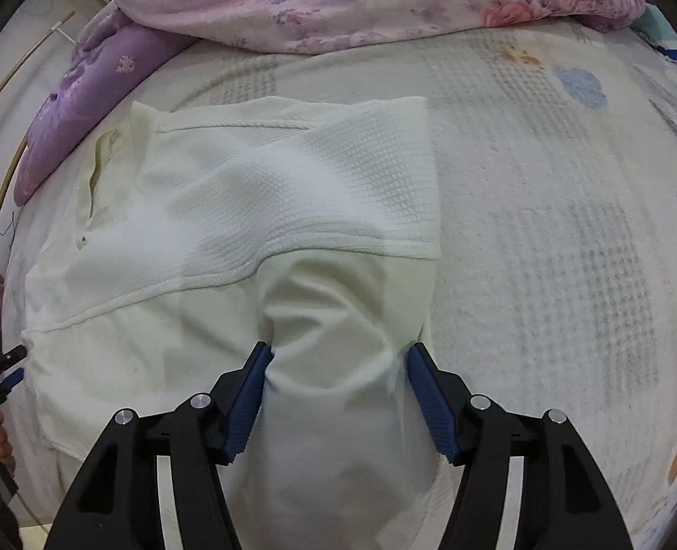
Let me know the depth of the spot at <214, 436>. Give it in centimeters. 6.6 centimetres
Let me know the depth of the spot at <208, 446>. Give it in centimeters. 6.1 centimetres
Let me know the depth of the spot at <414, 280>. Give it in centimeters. 11.8 centimetres
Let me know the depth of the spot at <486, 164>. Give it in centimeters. 13.9 centimetres
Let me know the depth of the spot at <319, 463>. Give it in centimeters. 10.0 centimetres
